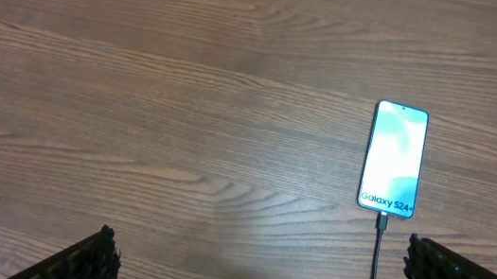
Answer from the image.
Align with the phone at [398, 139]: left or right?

Right.

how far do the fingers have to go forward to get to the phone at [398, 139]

0.321 meters.

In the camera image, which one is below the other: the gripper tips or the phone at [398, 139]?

The gripper tips.

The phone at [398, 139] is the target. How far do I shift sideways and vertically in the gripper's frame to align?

Right by 0.188 meters; down by 0.116 meters.

